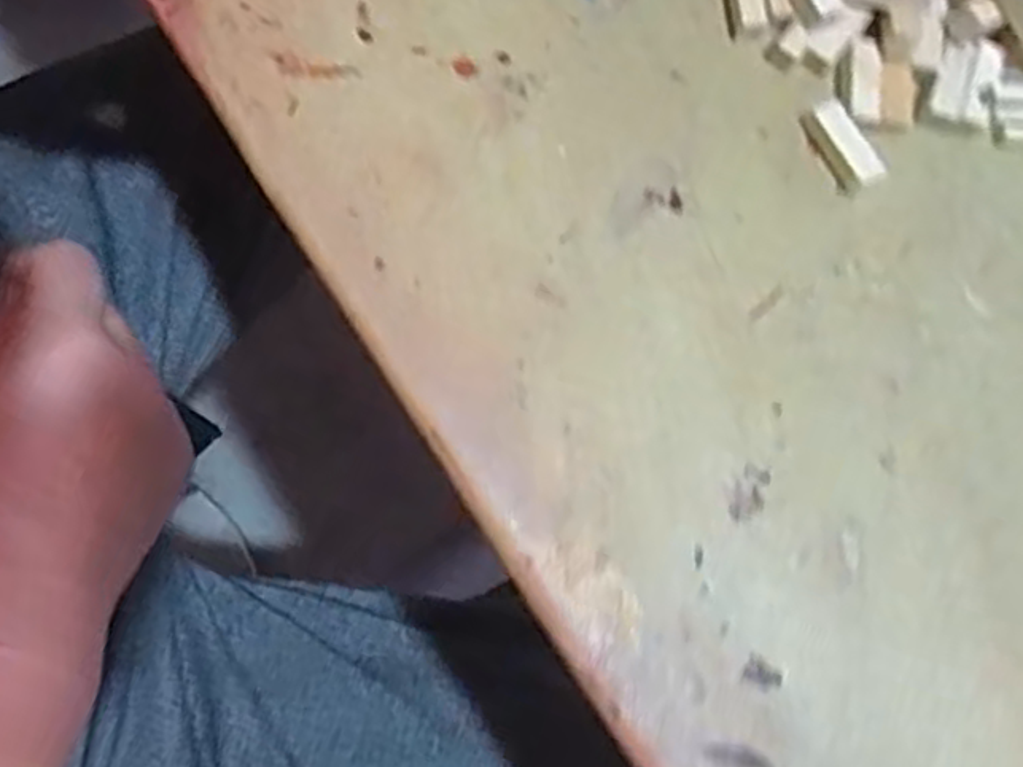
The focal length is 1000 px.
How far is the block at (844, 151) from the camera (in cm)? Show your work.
Endpoints: (815, 105), (871, 187)
Real size ≈ 2.7 cm
Size in the image = √((871 - 815)² + (187 - 105)²) = 99 px
Distance from the camera = focal length · real size / size in the image = 1000 · 2.7 / 99 = 27.3 cm
